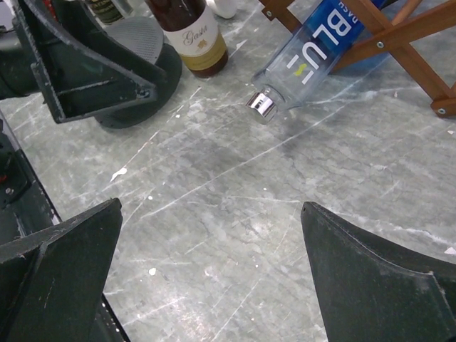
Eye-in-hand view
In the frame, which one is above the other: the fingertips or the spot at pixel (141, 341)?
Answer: The fingertips.
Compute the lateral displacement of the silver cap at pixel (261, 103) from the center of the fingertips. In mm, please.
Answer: Right: 50 mm.
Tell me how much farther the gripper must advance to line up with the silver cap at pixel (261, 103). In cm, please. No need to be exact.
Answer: ~20 cm.
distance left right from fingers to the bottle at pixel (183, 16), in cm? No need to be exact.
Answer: Left: 5 cm.
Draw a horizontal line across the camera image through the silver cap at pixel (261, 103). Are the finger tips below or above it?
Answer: Below.
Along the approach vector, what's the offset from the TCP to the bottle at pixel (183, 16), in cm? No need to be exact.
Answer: ~35 cm.
